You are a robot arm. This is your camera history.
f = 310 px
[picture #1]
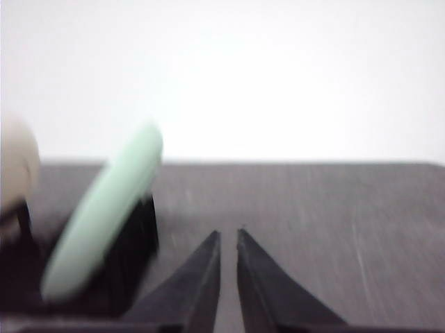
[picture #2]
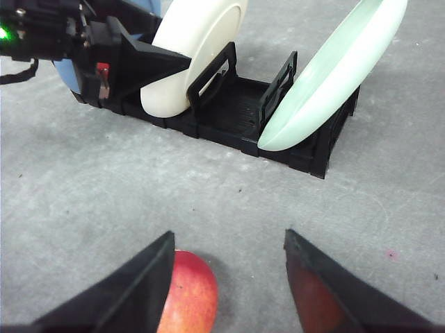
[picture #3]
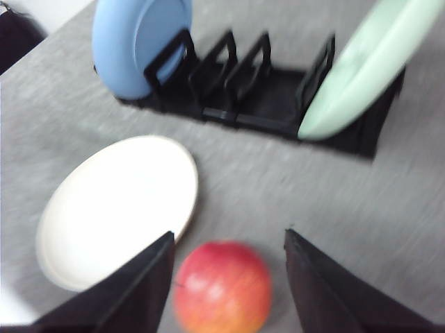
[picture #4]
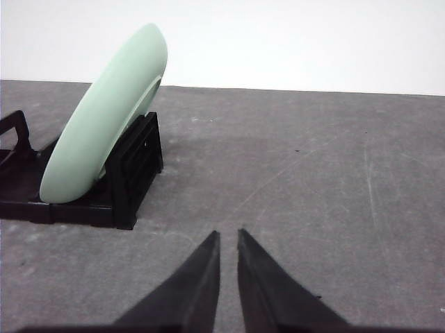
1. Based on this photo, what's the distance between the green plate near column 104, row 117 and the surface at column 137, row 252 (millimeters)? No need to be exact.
Roughly 126 mm.
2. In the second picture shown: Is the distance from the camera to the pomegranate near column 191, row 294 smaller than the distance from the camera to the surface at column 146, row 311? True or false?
False.
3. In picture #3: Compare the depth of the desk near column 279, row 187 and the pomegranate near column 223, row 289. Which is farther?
The desk.
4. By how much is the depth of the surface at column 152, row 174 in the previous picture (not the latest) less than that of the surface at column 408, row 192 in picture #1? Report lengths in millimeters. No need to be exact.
195 mm.
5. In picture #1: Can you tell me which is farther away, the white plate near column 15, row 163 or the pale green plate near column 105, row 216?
The white plate.
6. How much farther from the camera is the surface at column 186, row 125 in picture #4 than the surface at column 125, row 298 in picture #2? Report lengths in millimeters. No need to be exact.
456 mm.
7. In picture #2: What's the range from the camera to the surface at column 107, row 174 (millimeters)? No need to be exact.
Roughly 401 mm.
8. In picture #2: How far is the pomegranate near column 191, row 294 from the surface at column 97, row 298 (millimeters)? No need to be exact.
Roughly 163 mm.
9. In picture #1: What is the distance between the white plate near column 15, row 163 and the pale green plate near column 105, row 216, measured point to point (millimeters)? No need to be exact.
Roughly 191 mm.
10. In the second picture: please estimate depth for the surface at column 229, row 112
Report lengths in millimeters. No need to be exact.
Roughly 431 mm.
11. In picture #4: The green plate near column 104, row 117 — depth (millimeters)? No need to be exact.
Roughly 232 mm.
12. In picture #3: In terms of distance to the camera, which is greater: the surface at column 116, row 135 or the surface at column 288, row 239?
The surface at column 116, row 135.
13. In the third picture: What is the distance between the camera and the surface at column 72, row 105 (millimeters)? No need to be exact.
Roughly 518 mm.
